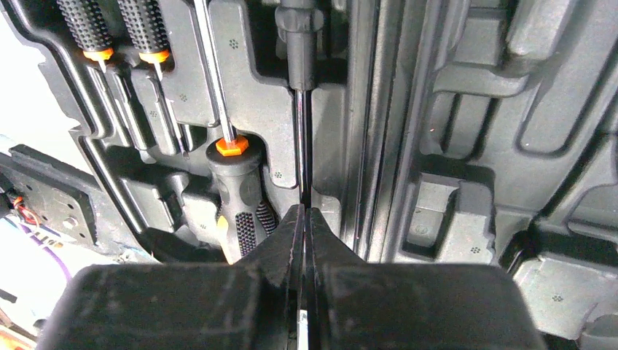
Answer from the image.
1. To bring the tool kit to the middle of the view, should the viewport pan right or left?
Right.
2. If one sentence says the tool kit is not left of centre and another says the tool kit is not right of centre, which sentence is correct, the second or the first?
The first.
